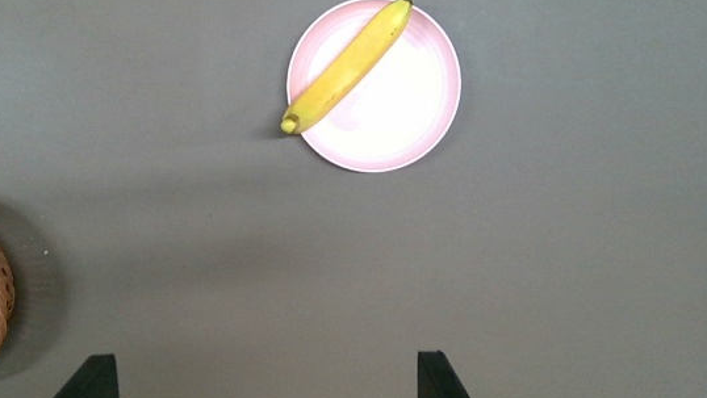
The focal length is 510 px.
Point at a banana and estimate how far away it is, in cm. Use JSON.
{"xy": [375, 38], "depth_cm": 54.1}
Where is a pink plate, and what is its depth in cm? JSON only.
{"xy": [398, 110], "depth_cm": 59.7}
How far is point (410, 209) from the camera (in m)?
0.62
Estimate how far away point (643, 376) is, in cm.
64.3
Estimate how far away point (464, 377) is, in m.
0.65
